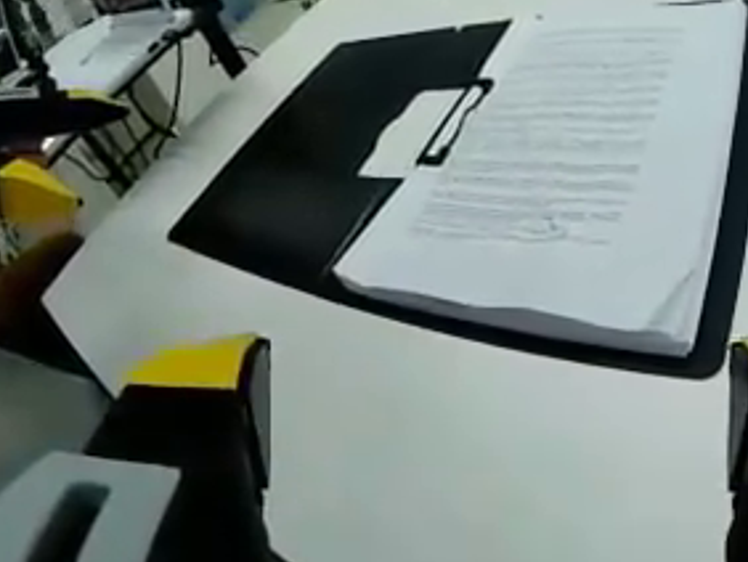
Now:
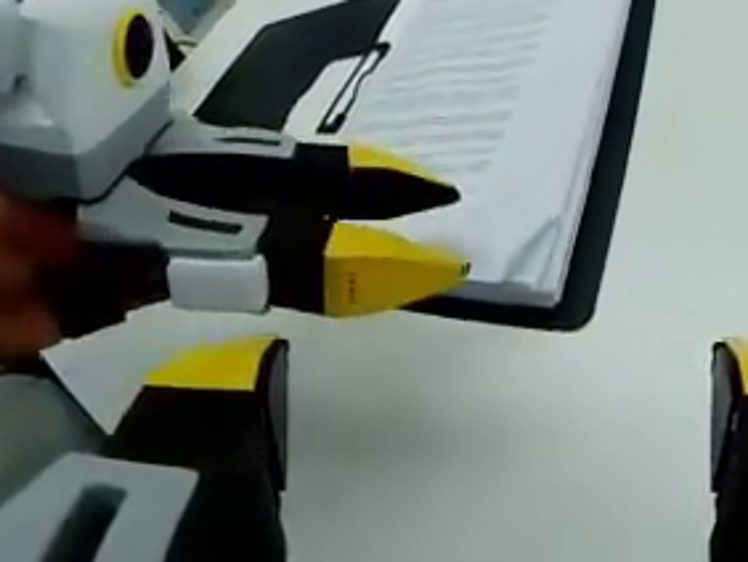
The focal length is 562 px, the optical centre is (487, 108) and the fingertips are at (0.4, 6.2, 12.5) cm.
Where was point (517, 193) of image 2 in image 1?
[653, 246]
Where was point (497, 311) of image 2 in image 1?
[631, 358]
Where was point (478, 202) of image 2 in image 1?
[615, 252]
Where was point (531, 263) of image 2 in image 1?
[672, 314]
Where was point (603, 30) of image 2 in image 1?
[720, 92]
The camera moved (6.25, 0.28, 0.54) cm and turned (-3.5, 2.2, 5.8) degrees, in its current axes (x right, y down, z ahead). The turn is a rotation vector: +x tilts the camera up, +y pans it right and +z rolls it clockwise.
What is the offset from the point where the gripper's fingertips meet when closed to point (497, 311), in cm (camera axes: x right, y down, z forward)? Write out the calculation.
In image 1: (631, 358)
Lens distortion: too large to triangulate
Depth by eye ≈ 23.8 cm
Right of the camera ≈ 0.4 cm
Down from the camera ≈ 9.0 cm
Offset = (right, down, depth) - fingertips = (0.4, 9.0, 23.8) - (0.4, 6.2, 12.5) = (0.0, 2.8, 11.3) cm
Would the fingertips close on that exact spot? no
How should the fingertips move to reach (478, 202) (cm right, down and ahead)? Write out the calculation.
In image 1: (615, 252)
Lens distortion: small
With the camera's turn undone = (615, 252) rotated by (3.5, -2.2, -5.8) degrees = (603, 203)
Disparity in x = 603 - 478 = 125 px
Pixels from centre = 603 - 487 = 116 px
Depth = (focal length * move right - pixels from centre * move ahead) / disparity = (562 * 6.25 - 116 * 0.54) / 125 = (3512.5 - 62.64) / 125 = 3449.86 / 125 = 27.6 cm
Right of the camera = (x - centre x) * depth / focal length = (478 - 487) * 27.6 / 562 = -0.4 cm
Down from the camera = (y - centre y) * depth / focal length = (202 - 108) * 27.6 / 562 = 4.6 cm
Offset = (right, down, depth) - fingertips = (-0.4, 4.6, 27.6) - (0.4, 6.2, 12.5) = (-0.8, -1.6, 15.1) cm
Would the fingertips close on that exact spot? no
